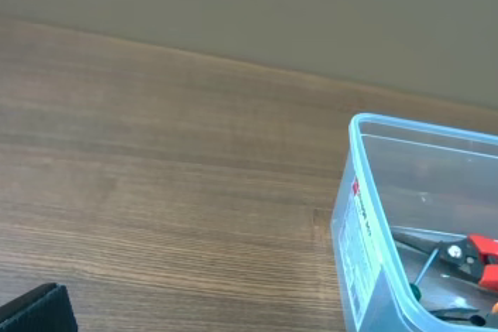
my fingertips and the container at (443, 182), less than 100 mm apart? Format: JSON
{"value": false}
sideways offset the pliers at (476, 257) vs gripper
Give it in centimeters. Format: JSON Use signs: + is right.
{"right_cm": 14.5}
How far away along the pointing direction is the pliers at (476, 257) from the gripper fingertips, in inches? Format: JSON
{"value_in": 8.5}
